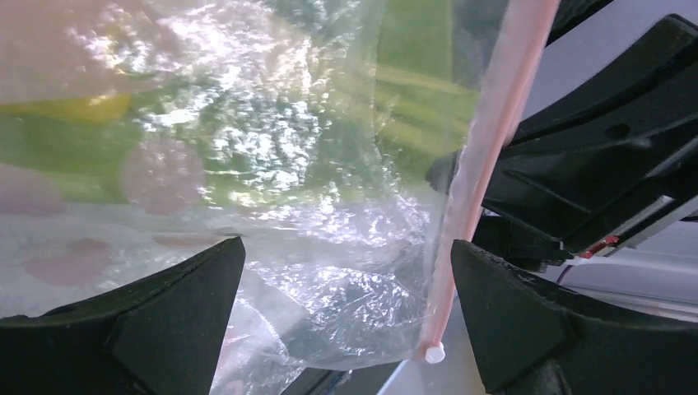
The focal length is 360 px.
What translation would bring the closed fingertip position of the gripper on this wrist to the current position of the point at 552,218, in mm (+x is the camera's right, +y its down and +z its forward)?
(110, -10, 38)

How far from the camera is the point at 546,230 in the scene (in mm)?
184

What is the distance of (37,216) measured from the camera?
0.534 ft

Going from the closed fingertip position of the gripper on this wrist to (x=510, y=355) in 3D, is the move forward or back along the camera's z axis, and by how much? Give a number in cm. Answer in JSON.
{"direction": "back", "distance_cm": 5.5}

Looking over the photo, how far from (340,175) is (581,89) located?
0.537 feet

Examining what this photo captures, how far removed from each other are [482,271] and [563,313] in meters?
0.042

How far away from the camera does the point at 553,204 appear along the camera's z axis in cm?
18.6

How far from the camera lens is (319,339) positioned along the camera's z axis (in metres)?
0.308

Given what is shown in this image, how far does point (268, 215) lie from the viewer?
0.814 feet

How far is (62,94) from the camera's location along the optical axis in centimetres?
16.4

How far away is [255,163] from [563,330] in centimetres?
20.2

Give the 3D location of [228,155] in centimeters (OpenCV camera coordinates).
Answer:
(-7.7, -2.9, 22.3)

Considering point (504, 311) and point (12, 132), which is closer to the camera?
point (504, 311)

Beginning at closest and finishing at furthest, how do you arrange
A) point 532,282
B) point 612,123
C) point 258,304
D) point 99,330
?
point 99,330 < point 532,282 < point 612,123 < point 258,304

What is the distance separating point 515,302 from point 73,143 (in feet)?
0.665

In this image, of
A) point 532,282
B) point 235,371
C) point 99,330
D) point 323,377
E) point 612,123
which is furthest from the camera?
point 323,377

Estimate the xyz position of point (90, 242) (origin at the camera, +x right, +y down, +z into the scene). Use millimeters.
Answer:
(-135, 21, 181)

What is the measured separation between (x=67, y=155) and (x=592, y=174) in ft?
0.836

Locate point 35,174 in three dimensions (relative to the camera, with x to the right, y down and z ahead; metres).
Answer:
(-0.145, -0.013, 0.161)

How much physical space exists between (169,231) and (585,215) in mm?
230

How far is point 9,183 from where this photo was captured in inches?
6.07

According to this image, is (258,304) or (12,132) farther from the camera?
(258,304)

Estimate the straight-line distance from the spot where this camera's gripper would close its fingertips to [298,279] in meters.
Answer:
0.149

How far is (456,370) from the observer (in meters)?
0.540

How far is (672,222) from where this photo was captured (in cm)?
16.2

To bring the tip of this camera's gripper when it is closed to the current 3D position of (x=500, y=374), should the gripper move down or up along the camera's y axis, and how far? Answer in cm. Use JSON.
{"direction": "down", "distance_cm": 3.1}

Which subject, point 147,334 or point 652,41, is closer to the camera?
point 147,334
